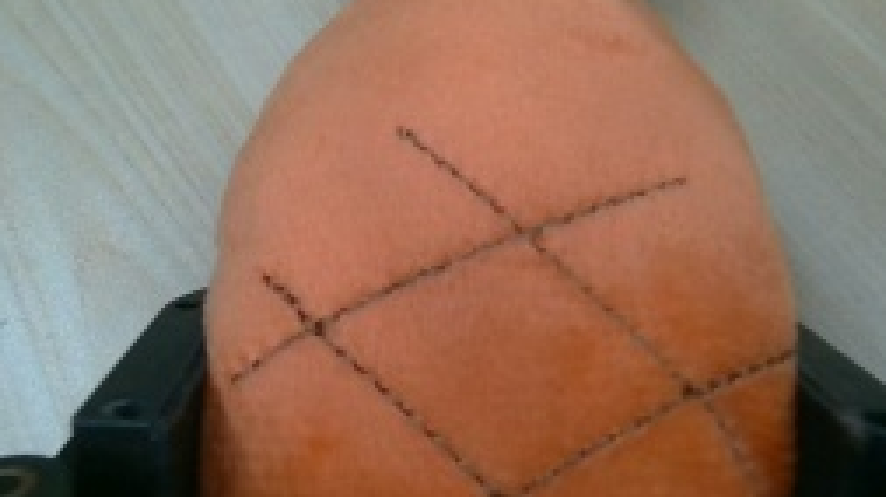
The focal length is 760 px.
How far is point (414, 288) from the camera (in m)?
0.070
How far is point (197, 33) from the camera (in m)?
0.142
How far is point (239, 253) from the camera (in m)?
0.077
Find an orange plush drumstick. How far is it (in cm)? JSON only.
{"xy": [509, 369], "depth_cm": 6.8}
